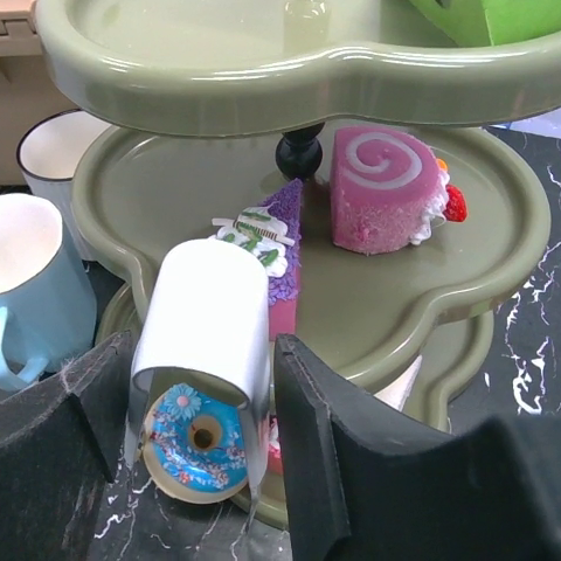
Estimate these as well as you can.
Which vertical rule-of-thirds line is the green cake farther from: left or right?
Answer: Left
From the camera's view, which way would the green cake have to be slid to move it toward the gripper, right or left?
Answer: Left
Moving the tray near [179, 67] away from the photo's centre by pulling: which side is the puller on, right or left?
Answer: Left
